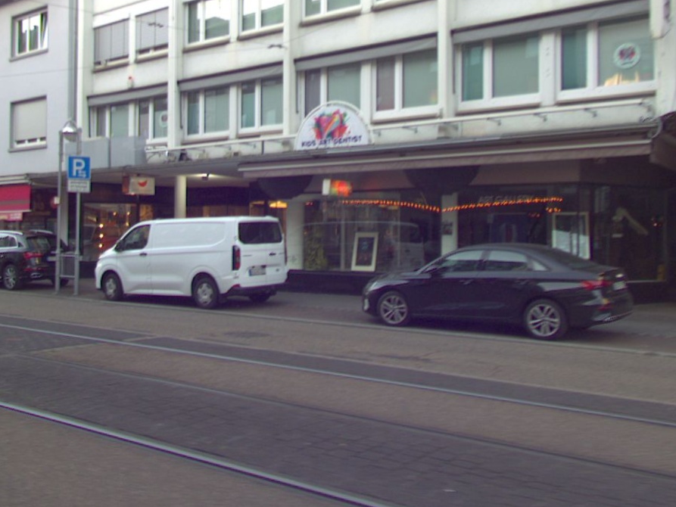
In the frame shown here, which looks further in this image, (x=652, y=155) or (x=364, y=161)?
(x=364, y=161)

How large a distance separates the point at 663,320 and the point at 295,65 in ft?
35.0

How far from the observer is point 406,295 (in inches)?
528

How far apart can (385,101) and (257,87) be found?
414cm

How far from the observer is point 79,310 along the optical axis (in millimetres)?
15756

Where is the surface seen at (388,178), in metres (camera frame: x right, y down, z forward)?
(1.16, -1.75, 18.17)

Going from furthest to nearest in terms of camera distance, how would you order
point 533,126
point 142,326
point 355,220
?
point 355,220 > point 533,126 > point 142,326

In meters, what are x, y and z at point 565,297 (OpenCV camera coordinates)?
(3.33, 0.62, 11.79)

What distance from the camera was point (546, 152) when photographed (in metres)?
14.8

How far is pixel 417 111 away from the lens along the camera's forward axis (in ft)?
60.1

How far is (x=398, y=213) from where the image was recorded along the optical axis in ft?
80.9

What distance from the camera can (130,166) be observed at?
22687mm

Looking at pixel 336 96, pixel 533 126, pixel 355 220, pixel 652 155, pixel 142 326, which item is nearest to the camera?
pixel 142 326

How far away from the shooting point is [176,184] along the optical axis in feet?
74.4

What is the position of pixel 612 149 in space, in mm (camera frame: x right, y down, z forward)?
(4829, -1824, 14134)

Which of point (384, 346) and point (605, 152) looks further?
point (605, 152)

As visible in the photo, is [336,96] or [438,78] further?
[336,96]

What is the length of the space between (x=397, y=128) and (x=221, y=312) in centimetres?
625

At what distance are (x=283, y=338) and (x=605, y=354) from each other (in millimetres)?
4468

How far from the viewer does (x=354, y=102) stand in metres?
19.5

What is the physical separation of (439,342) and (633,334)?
3505 mm

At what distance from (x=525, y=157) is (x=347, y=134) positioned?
14.0 ft

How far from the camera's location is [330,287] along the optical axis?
19056 mm
